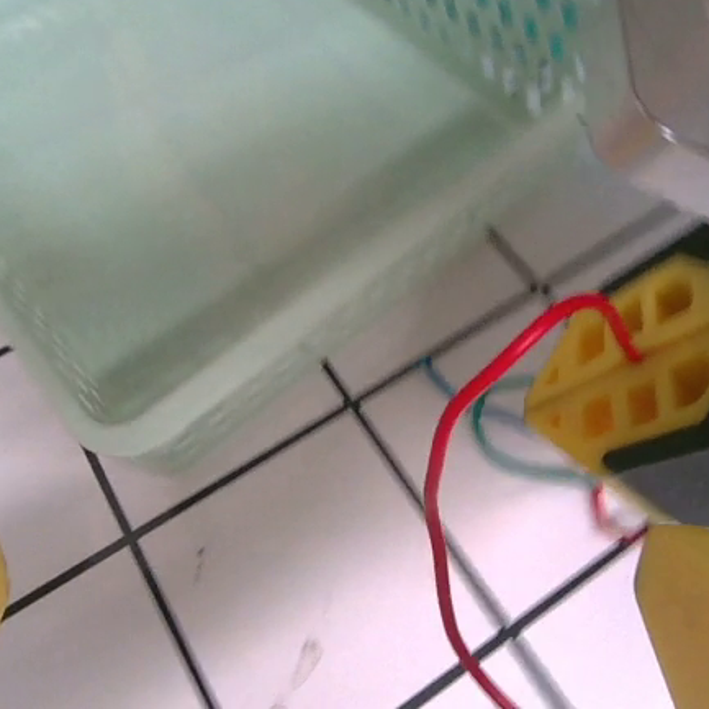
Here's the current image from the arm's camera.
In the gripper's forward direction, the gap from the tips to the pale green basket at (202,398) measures 3.3 inches.
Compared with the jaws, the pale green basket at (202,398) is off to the left.
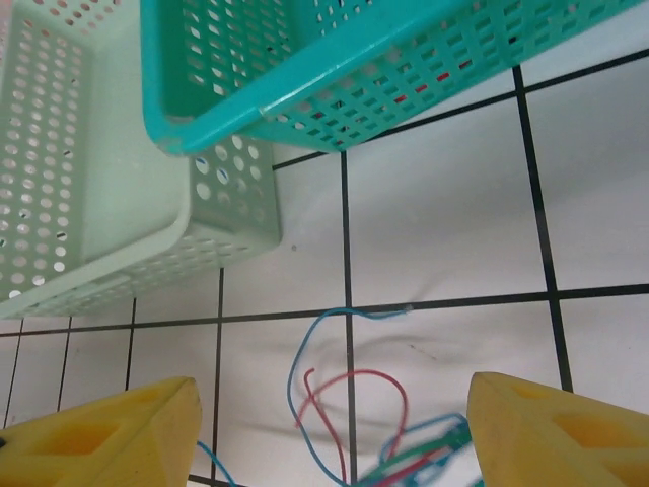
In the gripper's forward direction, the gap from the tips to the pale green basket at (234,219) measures 5.2 inches.
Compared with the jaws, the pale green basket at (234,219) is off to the left.
